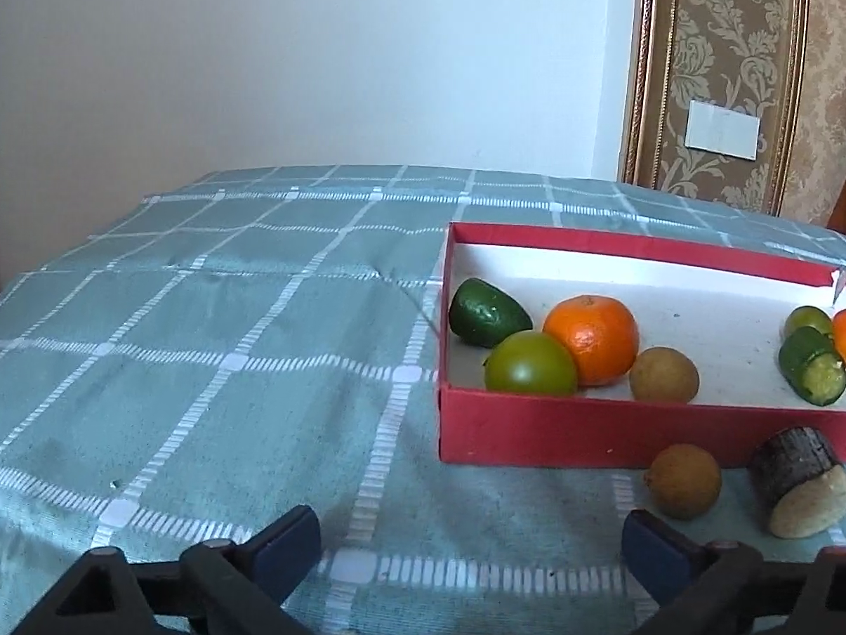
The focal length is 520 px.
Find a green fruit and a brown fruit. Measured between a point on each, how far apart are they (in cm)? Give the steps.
Green fruit: pixel (531, 366), depth: about 19.7 cm
Brown fruit: pixel (664, 375), depth: about 20.8 cm
Gap in the image plane: about 5.8 cm
Depth gap = 20.8 - 19.7 = 1.1 cm
Distance = sqrt(gap in the image plane^2 + depth gap^2) = sqrt(5.8^2 + 1.1^2) = 5.9 cm
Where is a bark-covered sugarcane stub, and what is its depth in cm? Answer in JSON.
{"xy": [801, 490], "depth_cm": 15.0}
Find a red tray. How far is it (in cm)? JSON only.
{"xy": [698, 436], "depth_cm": 18.0}
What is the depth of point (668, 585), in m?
0.111
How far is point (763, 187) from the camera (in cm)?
89.5
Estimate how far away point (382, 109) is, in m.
0.775
